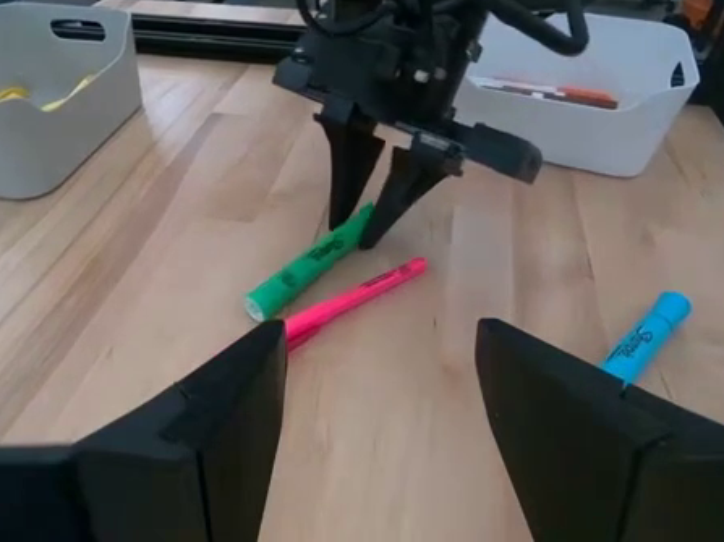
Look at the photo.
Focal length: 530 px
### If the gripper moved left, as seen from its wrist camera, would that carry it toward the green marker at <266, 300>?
yes

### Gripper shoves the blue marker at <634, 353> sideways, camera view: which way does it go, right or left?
right

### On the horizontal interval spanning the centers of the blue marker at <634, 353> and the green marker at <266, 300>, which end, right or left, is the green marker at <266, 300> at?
left

